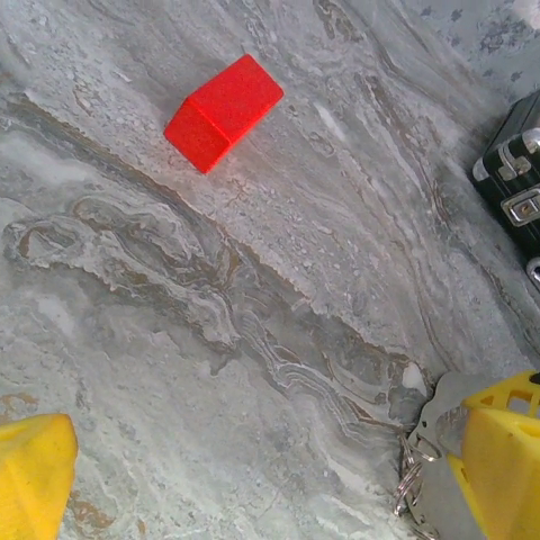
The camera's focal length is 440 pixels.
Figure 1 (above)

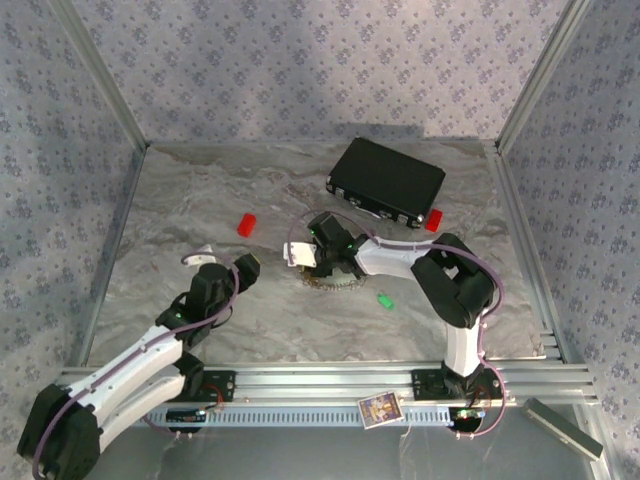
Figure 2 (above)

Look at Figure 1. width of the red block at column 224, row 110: 3.0 centimeters.
